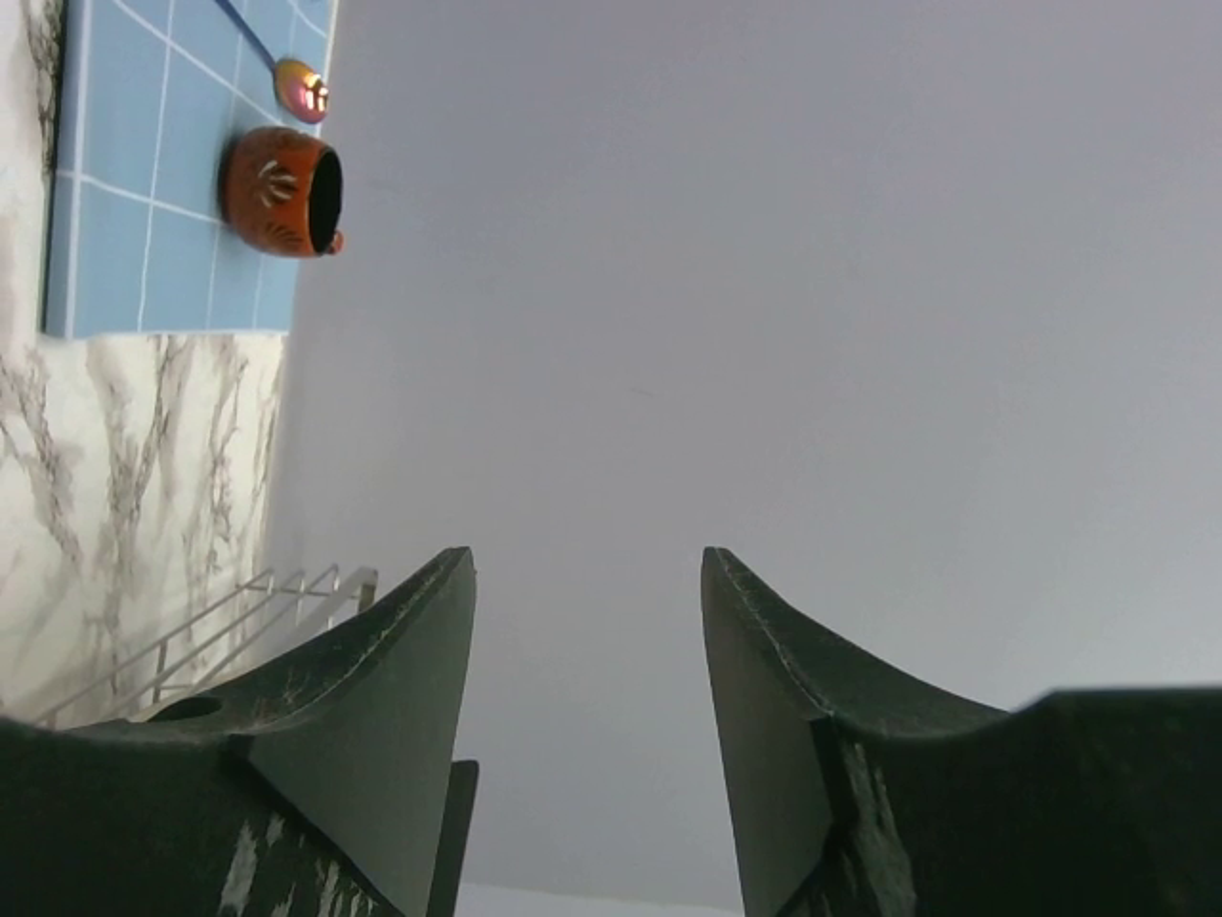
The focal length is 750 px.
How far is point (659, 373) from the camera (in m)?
0.692
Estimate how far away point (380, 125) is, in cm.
64.8
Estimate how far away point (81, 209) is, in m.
0.332
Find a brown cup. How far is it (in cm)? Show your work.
Pixel: (281, 176)
Opposite edges: (281, 127), (281, 255)
Size in pixels = 255 − 127 = 128 px
Real size ≈ 8.0 cm
Depth = focal length × real size / size in pixels = 750 × 8.0 / 128 = 46.9 cm
